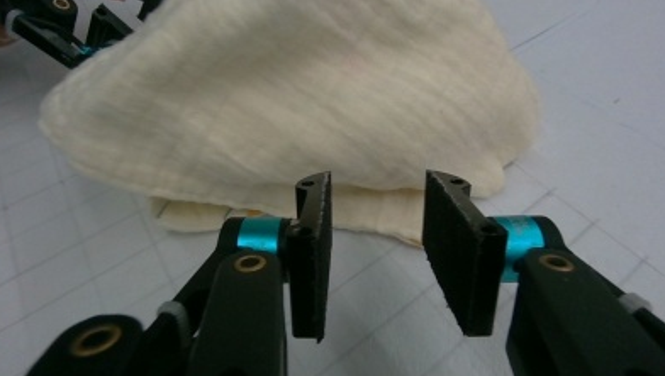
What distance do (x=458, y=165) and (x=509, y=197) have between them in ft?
0.10

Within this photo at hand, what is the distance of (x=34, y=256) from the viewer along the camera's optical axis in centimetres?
14.7

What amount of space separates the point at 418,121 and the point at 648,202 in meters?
0.10

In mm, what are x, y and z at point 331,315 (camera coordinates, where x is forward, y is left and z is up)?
(126, 0, -44)

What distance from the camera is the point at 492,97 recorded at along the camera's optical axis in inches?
5.61

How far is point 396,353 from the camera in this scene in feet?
0.39

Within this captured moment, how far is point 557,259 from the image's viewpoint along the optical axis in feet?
0.22

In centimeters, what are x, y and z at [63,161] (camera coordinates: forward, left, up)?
(17.6, 12.7, 1.2)

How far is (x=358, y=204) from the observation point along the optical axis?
0.15 metres

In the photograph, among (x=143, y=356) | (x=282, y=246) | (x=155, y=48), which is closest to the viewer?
(x=143, y=356)

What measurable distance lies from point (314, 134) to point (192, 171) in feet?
0.16

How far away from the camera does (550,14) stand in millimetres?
223

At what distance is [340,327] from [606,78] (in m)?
0.18

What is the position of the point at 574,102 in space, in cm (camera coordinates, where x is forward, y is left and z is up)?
(17.8, -11.9, 4.2)

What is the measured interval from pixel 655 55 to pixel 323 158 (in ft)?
0.65

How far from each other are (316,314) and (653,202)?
150 millimetres

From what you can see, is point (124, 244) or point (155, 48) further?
point (124, 244)

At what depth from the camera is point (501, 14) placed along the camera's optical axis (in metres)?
0.23

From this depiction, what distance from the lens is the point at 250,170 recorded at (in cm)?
13.6

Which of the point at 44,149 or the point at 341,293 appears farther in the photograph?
the point at 44,149

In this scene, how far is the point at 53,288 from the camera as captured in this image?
0.453 feet

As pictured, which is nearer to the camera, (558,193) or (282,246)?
(282,246)

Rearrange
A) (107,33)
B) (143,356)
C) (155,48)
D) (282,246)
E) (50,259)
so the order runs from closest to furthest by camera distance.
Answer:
(143,356), (282,246), (155,48), (50,259), (107,33)
